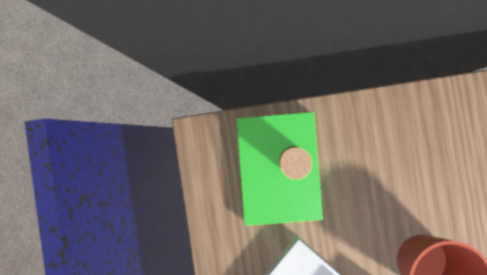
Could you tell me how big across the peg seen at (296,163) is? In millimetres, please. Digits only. 35
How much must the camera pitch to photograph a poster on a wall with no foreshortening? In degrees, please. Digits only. 87
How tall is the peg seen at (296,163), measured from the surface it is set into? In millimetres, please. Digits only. 56
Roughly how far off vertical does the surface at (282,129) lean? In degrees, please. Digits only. 90
